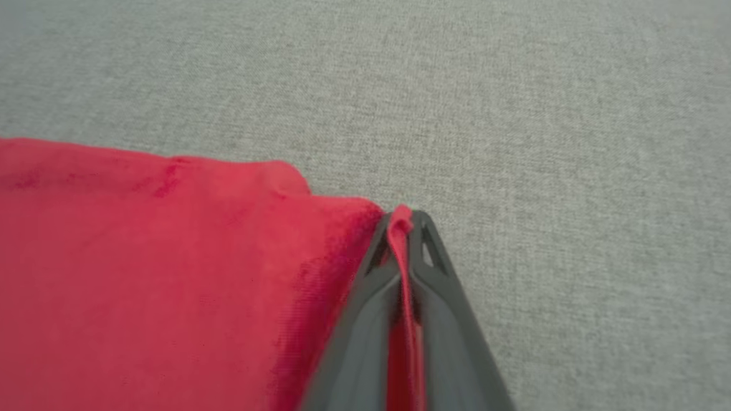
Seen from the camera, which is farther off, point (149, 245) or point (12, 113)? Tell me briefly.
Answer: Of point (149, 245) and point (12, 113), the one farther from the camera is point (12, 113).
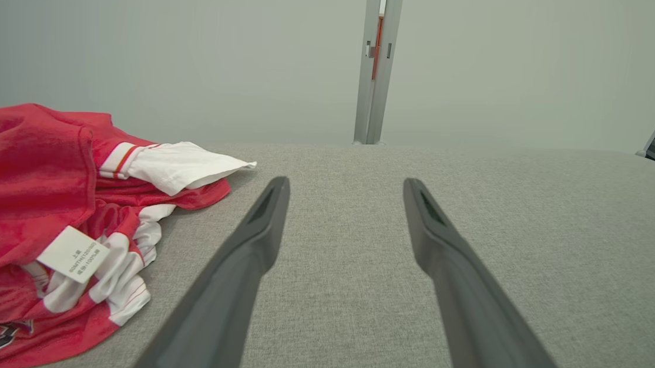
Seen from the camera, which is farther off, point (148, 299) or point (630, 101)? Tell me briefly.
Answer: Of point (148, 299) and point (630, 101), the one farther from the camera is point (630, 101).
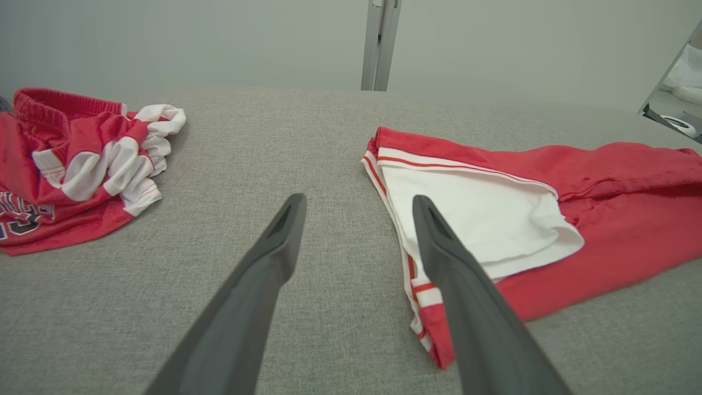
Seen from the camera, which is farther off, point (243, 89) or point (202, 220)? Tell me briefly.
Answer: Of point (243, 89) and point (202, 220), the one farther from the camera is point (243, 89).
